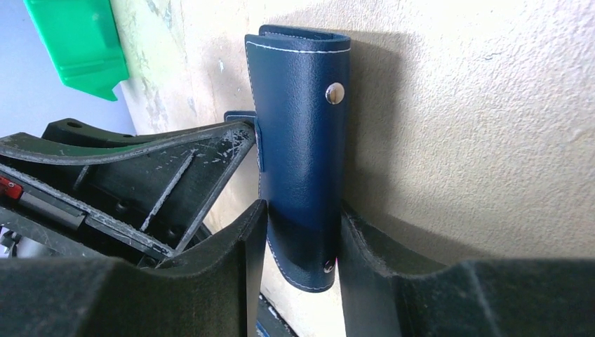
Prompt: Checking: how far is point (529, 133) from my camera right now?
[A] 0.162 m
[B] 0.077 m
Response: B

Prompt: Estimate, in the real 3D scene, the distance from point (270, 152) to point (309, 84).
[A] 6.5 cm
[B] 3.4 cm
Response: B

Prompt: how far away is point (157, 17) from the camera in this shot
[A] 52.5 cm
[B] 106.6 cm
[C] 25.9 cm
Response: C

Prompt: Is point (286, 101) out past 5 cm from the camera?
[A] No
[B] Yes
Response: B

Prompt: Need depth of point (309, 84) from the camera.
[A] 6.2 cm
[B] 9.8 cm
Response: B

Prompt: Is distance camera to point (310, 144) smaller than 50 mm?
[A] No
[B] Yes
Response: A

